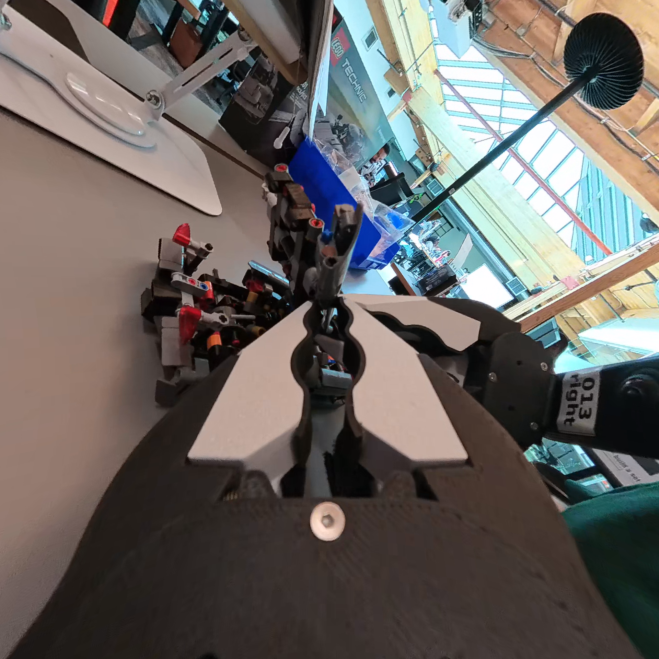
Between the grey table at (71,321) and the spot at (95,114), the lens is nearest to the grey table at (71,321).
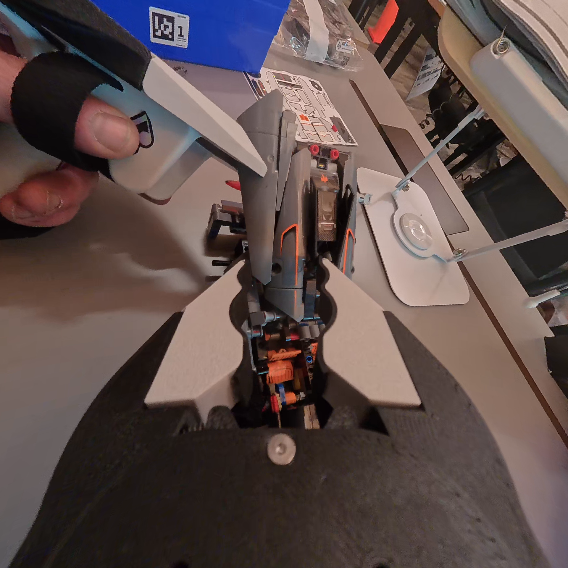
Between the spot at (398,195) and the blue bin at (221,30), the lens is nearest to the blue bin at (221,30).
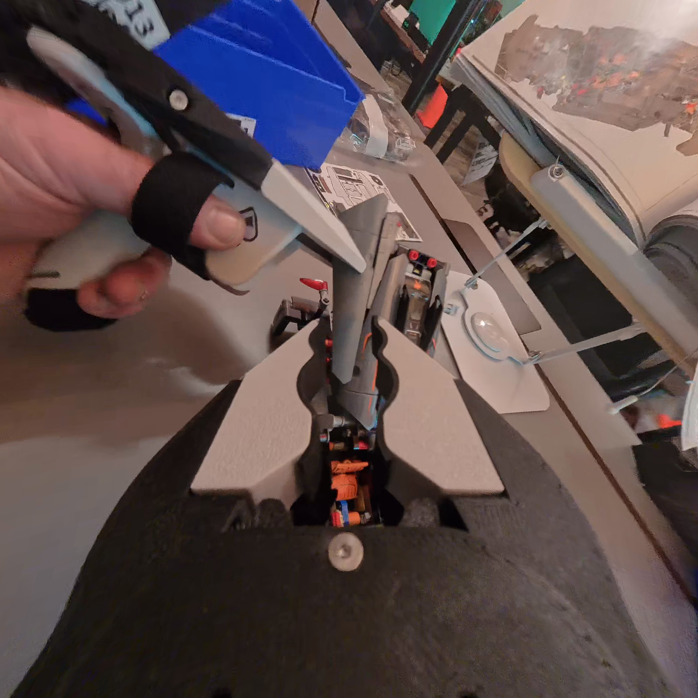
Between the spot at (629,191) and the blue parts bin at (264,87), the lens is nearest to the spot at (629,191).
